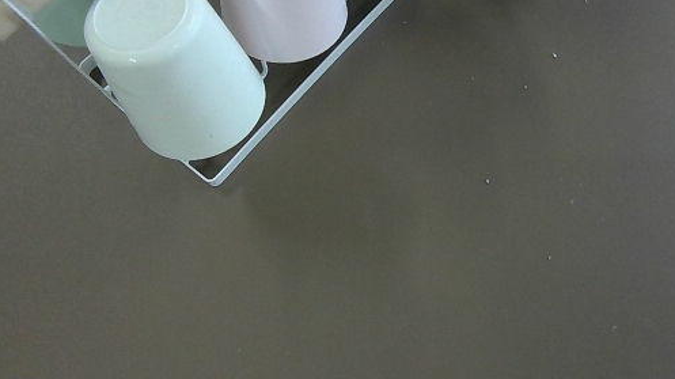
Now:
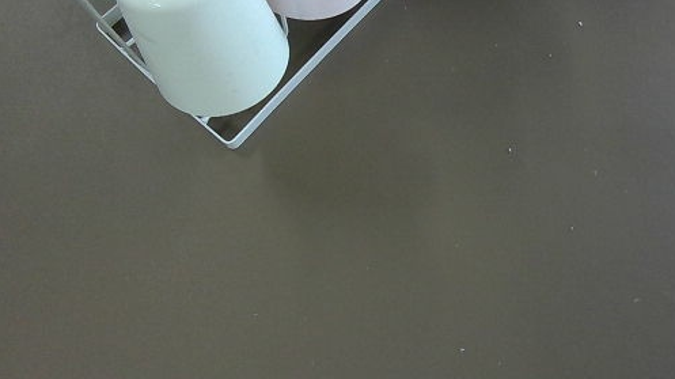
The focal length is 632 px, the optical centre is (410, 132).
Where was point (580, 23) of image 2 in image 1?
[554, 55]
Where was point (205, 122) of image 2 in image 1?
[186, 163]
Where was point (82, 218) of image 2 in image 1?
[67, 259]
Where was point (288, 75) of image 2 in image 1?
[266, 115]
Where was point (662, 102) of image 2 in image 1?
[635, 131]
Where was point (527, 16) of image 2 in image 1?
[502, 50]
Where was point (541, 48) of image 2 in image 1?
[516, 80]
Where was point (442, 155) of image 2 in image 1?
[420, 189]
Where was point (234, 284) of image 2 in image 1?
[217, 322]
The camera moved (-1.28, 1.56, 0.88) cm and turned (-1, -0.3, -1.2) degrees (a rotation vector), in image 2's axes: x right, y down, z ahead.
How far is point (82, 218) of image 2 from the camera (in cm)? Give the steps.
Match in image 1: (67, 259)
Lens distortion: small
Corrected for the turn = (67, 259) rotated by (1, 0.3, 1.2) degrees = (70, 240)
Parallax in y = 240 - 218 = 22 px
Pixels from centre = 240 - 132 = 108 px
Depth = (focal length · move down - pixels from centre · move ahead) / parallax = (632 · 1.56 - 108 · 0.88) / 22 = (985.92 - 95.04) / 22 = 890.88 / 22 = 40.5 cm
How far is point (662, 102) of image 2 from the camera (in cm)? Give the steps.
Match in image 1: (635, 131)
Lens distortion: small
Corrected for the turn = (635, 131) rotated by (1, 0.3, 1.2) degrees = (639, 125)
Parallax in x = 639 - 662 = -23 px
Pixels from centre = 639 - 410 = 229 px
Depth = (focal length · move right - pixels from centre · move ahead) / parallax = (632 · (-1.28) - 229 · 0.88) / (-23) = (-808.96 - 201.52) / (-23) = -1010.48 / (-23) = 43.9 cm
